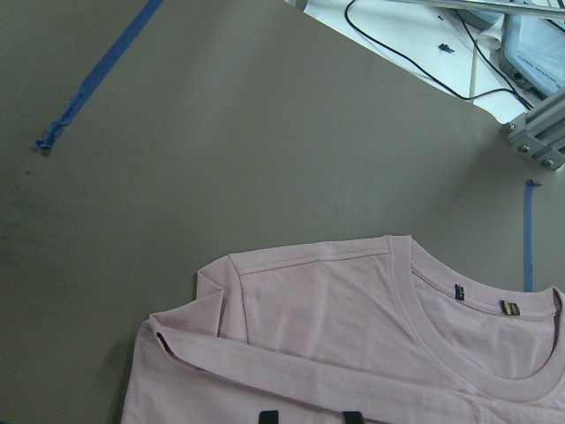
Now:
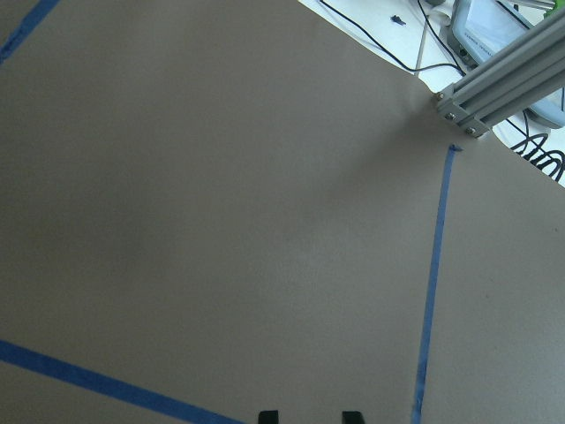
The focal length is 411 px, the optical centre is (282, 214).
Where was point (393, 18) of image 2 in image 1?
[440, 46]
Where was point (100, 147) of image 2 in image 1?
[163, 213]
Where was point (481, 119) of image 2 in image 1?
[559, 150]
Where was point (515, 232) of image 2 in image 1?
out of view
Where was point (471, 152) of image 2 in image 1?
[550, 186]
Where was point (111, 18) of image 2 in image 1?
[168, 75]
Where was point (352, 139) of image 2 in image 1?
[422, 181]
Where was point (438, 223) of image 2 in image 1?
[525, 270]
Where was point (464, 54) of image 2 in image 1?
[519, 77]
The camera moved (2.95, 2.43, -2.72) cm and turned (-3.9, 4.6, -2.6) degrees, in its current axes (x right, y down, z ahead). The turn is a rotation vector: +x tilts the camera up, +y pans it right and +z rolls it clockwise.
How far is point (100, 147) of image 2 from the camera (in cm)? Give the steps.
Same point in image 1: (163, 213)
Lens distortion: small
Corrected for the turn = (163, 213) rotated by (3.9, -4.6, 2.6) degrees = (127, 178)
Shift in y = 178 - 147 = 31 px
Pixels from centre = 178 - 214 = -36 px
Depth = (focal length × move down - pixels from centre × move ahead) / shift = (411 × 2.43 - (-36) × (-2.72)) / 31 = (998.73 - 97.92) / 31 = 900.81 / 31 = 29.1 cm
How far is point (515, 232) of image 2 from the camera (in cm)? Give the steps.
Same point in image 1: out of view, so can't triangulate
Depth ≈ 47.5 cm
